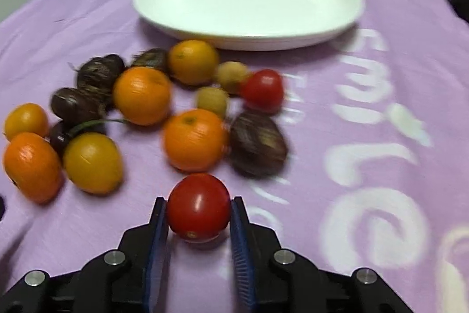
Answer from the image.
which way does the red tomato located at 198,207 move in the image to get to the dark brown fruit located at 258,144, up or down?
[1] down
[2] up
[2]
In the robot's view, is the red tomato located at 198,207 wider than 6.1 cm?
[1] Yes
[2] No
[2]
